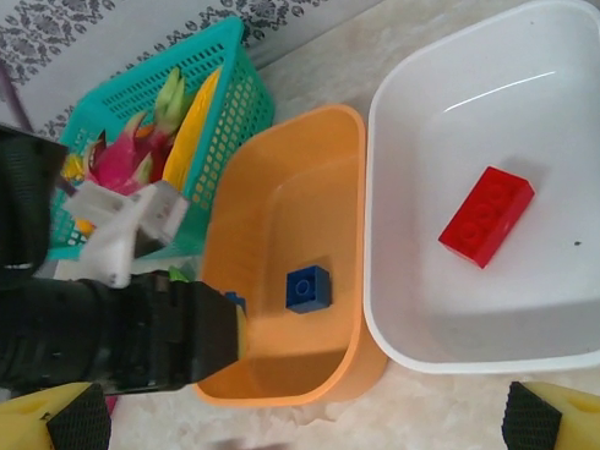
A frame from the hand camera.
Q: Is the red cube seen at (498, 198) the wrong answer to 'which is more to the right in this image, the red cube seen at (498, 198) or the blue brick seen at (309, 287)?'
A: No
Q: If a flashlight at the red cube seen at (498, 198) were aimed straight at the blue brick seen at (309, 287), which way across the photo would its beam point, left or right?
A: Left
